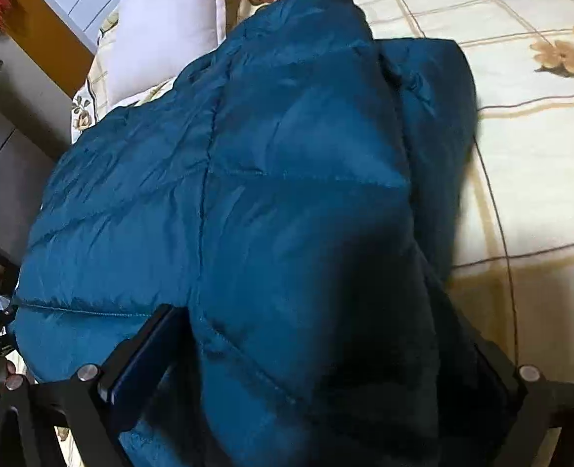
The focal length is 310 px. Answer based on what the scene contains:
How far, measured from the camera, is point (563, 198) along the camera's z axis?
0.095 metres

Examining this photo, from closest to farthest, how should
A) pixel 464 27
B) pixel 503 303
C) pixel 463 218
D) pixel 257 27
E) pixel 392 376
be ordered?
pixel 392 376
pixel 503 303
pixel 463 218
pixel 257 27
pixel 464 27

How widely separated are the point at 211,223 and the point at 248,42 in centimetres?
12.1

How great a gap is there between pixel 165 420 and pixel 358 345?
0.077 meters

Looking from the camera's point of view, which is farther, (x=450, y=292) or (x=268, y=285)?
(x=450, y=292)

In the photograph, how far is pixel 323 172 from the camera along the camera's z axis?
84 millimetres

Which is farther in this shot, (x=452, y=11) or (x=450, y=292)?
(x=452, y=11)

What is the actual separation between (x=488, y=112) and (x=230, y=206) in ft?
0.515

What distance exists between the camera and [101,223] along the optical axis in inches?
5.70

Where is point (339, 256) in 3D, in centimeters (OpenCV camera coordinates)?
(1.2, 0.6, 7.0)

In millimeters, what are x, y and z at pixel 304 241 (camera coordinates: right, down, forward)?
(4, 2, 74)

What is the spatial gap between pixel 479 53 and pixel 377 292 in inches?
8.69

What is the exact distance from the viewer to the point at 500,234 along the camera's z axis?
0.108 meters

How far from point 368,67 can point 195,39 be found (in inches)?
24.94

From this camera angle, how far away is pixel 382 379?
6.3cm

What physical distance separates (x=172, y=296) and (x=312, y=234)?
0.227 ft

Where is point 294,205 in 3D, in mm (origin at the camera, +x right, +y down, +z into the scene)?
(2, -8, 81)

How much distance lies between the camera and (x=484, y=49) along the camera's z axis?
0.167 metres

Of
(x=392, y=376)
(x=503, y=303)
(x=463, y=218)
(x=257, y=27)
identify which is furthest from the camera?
(x=257, y=27)

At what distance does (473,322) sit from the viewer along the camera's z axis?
3.93 inches

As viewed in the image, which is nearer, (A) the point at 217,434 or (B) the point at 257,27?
(A) the point at 217,434

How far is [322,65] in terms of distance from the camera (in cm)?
10.2

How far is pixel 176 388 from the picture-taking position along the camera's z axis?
9.4 cm
